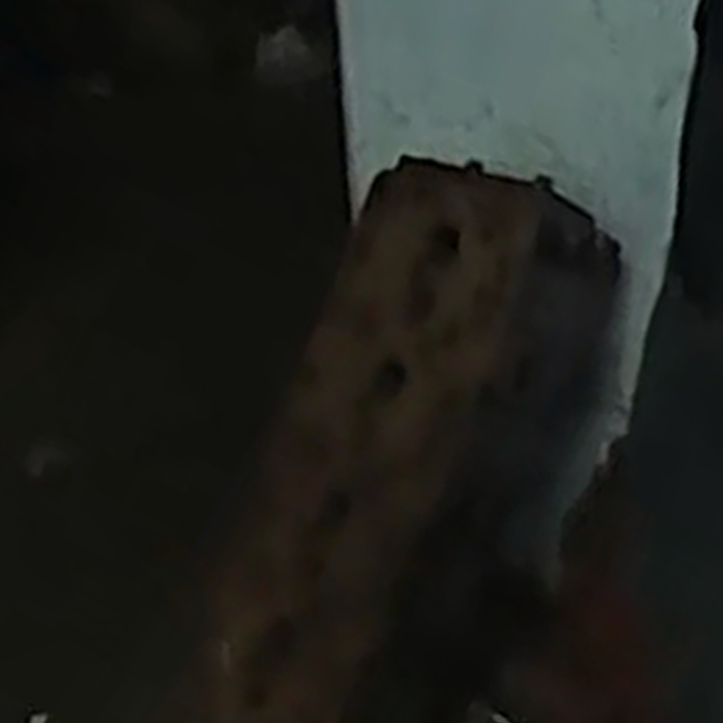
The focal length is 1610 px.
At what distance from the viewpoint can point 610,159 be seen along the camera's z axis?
1.321m

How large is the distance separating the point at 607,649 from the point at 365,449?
272 millimetres

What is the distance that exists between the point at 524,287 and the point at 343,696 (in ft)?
1.160

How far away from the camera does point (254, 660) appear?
1.271 meters

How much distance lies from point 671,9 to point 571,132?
0.128m

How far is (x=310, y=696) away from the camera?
1247 millimetres

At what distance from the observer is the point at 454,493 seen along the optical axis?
4.203 ft

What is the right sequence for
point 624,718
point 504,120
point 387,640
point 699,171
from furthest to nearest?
point 504,120 > point 387,640 > point 624,718 > point 699,171

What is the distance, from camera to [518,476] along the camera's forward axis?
1351mm

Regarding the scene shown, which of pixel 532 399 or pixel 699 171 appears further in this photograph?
pixel 532 399

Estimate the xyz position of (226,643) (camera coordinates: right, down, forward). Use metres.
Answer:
(-0.109, 0.228, 1.286)

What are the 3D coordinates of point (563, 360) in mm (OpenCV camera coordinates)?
(165, 0, 1352)

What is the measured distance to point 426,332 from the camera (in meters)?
1.327

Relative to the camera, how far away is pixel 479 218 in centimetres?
133.5

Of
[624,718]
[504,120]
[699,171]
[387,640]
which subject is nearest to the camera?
[699,171]

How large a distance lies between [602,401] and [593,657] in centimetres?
31.5

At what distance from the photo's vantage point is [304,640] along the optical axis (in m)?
1.278

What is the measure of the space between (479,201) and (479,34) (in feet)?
0.518

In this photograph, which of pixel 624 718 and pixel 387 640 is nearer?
pixel 624 718

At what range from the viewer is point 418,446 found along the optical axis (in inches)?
50.60

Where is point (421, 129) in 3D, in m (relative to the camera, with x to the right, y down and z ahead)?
(0.051, -0.204, 1.453)

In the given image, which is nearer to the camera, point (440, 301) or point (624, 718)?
point (624, 718)

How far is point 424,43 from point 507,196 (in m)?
0.199
